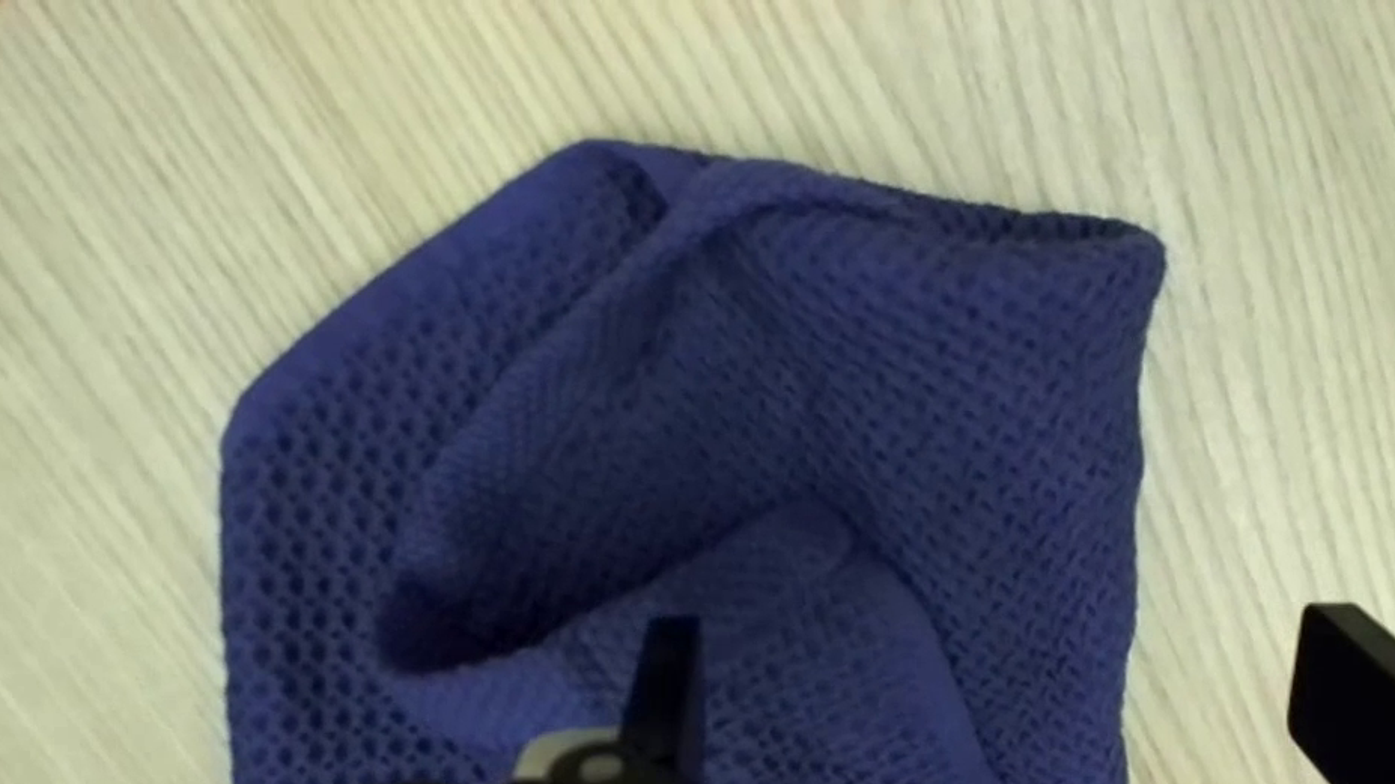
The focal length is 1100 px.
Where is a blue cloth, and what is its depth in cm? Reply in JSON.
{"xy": [726, 388], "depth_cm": 20.9}
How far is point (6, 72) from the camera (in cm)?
19.3
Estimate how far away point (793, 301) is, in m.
0.187
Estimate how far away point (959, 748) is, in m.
0.221
